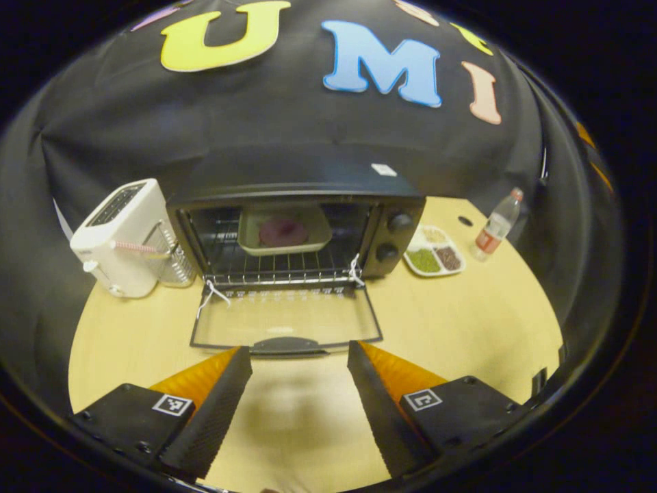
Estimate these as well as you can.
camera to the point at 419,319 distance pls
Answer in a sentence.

The point at 419,319 sits 33.8 centimetres from the camera.

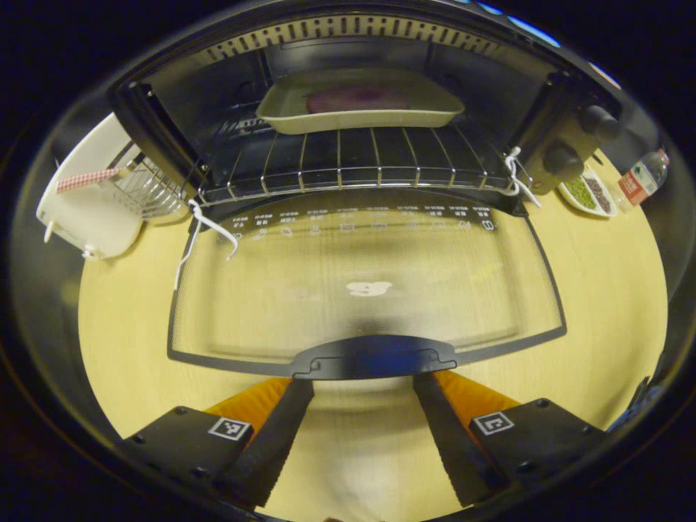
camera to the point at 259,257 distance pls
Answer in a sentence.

The point at 259,257 sits 18.9 centimetres from the camera.

